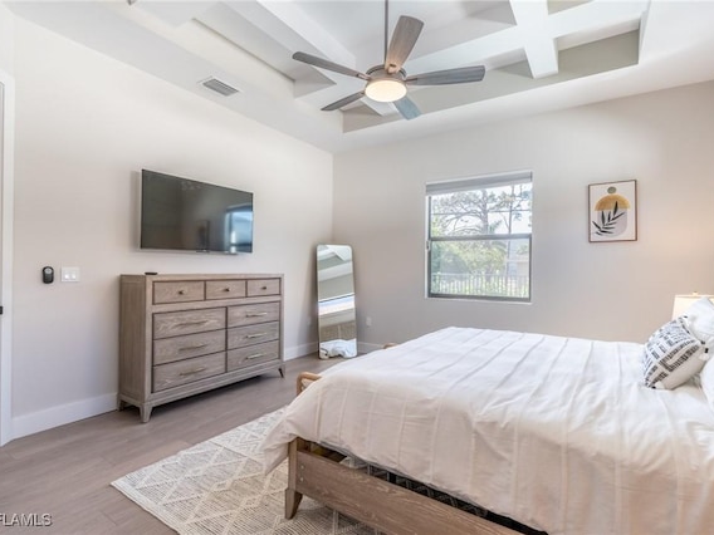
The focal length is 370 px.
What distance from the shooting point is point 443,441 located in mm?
1342

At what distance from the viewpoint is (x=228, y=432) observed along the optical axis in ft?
8.58

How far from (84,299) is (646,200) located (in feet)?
16.0

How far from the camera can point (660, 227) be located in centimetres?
332

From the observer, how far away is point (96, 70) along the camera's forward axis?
115 inches

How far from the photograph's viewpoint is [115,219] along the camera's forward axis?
307 centimetres

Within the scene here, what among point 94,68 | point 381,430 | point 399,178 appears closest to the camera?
point 381,430

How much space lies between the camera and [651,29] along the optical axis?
2.48 meters

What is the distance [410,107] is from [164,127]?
222 cm

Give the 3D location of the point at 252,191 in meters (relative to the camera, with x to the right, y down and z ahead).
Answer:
(-1.19, -0.86, 4.22)

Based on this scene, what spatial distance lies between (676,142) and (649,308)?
152 cm

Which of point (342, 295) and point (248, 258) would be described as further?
point (342, 295)

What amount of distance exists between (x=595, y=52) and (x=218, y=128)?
3.54 m

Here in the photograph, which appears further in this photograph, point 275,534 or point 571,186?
point 571,186

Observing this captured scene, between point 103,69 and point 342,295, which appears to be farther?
point 342,295

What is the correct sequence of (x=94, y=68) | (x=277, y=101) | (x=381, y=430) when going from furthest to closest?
1. (x=277, y=101)
2. (x=94, y=68)
3. (x=381, y=430)

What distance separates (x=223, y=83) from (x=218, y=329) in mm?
2224

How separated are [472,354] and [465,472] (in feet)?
2.82

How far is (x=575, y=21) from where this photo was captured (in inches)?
100

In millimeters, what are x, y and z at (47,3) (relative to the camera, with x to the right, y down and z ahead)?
(-1955, -1673, 2387)

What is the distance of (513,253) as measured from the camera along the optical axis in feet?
13.4

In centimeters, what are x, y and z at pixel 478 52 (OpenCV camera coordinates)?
(100, -177, 299)

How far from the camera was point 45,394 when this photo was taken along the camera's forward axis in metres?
2.69
